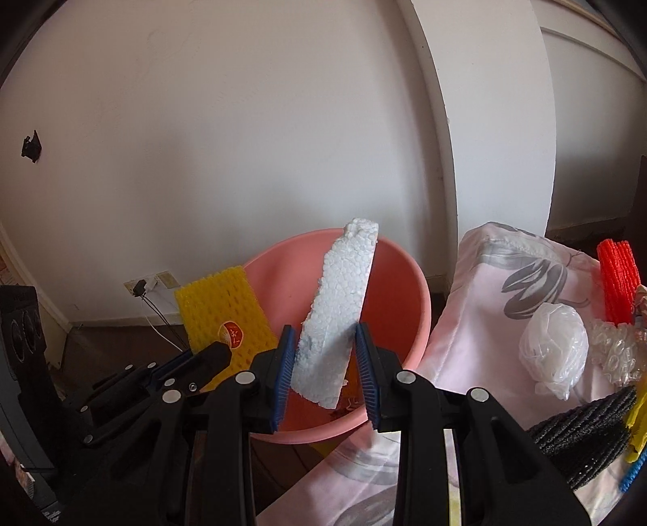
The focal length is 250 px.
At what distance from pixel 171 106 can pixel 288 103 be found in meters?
0.315

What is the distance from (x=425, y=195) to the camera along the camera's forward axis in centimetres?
56.5

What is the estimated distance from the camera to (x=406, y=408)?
6.7 cm

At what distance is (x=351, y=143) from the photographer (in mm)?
505

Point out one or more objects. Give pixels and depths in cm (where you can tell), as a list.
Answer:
- pink floral cloth (485, 283): 19.0 cm
- crumpled clear plastic bag (555, 347)
- red foam net (617, 279)
- yellow net (220, 311)
- white styrofoam slab (337, 311): 12.3 cm

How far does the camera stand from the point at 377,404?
0.230 ft

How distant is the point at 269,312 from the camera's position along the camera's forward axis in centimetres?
31.5

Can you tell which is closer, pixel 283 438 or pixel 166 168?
pixel 283 438

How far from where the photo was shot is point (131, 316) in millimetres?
1175

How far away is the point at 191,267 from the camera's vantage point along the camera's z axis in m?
0.825

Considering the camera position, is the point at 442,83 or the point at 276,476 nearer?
the point at 442,83

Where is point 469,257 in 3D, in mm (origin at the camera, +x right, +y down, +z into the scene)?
(150, -10, 227)

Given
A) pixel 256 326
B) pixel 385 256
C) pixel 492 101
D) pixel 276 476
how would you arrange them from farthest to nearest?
pixel 276 476 > pixel 492 101 > pixel 385 256 > pixel 256 326

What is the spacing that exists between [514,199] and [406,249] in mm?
337

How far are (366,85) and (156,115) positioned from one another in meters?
0.536

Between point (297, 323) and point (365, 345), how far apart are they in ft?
0.841

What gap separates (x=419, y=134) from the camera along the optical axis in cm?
46.6

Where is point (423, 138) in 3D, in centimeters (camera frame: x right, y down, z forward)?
(21.8, -28.5, 47.2)
